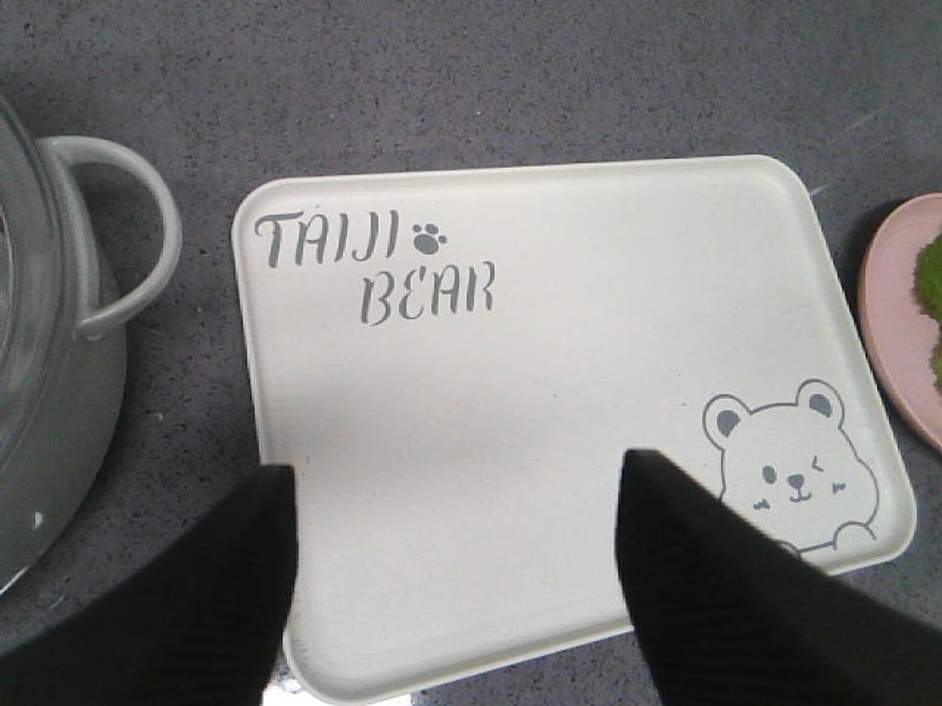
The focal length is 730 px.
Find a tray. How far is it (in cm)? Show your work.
Location: (465, 337)
Opposite edges: (546, 168), (607, 635)
Size in the image = √((607 - 546)² + (635 - 168)²) = 471 px
Actual size ≈ 26.3 cm
Depth = focal length × actual size / size in the image = 730 × 26.3 / 471 = 40.8 cm
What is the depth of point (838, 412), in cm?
45.5
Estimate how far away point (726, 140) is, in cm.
50.1
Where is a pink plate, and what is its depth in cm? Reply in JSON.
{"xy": [901, 334], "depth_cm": 48.6}
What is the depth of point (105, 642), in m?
0.071
